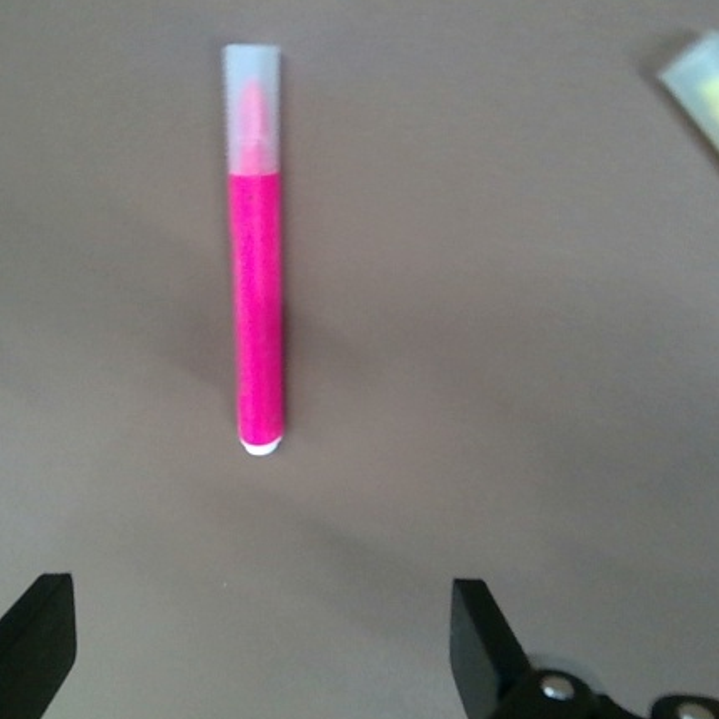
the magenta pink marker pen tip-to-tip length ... 13.3 centimeters
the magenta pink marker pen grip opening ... 1.6 centimeters
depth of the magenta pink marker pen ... 20.1 centimeters
